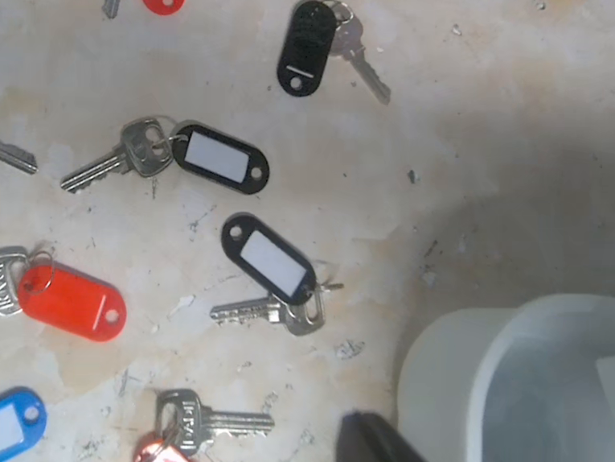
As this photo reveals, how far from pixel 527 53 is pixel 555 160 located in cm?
5.5

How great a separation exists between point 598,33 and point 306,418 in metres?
0.254

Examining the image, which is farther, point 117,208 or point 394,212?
point 394,212

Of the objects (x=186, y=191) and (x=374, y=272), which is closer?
(x=186, y=191)

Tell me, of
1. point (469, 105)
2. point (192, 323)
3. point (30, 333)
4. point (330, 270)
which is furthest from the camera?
point (469, 105)

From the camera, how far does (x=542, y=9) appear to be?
1.076 feet

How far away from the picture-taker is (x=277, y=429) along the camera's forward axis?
10.21 inches

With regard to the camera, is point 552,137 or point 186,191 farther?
point 552,137

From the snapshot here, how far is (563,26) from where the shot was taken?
0.332 metres

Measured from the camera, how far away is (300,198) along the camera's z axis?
26.8 cm

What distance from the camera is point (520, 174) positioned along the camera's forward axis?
315 millimetres

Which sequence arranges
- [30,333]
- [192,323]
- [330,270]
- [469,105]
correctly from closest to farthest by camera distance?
[30,333] < [192,323] < [330,270] < [469,105]

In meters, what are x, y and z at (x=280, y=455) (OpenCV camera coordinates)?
(-0.015, 0.090, 0.260)

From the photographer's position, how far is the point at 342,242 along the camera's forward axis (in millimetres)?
275

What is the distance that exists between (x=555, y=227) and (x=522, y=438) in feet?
0.317

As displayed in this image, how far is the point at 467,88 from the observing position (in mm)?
307

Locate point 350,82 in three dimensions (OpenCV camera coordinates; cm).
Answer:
(2.0, -7.1, 28.2)

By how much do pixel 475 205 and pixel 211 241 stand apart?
136 millimetres

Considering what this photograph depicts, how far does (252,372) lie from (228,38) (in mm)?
147

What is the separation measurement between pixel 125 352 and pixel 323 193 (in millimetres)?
115

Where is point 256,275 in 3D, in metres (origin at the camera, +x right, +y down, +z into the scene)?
(-0.026, 0.019, 0.258)

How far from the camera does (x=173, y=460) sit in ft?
0.782

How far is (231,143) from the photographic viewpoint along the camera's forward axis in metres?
0.252
